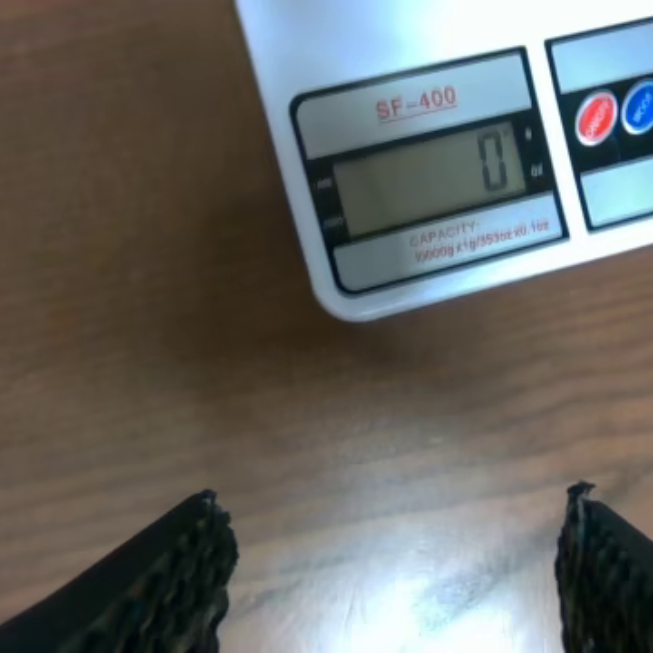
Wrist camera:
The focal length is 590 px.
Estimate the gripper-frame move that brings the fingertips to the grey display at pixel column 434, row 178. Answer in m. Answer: Right: 0.010 m, up: 0.038 m, forward: 0.092 m
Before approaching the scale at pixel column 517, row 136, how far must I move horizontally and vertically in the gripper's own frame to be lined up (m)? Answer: Right: 0.033 m, up: 0.048 m
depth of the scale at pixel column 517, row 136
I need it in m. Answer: 0.163 m
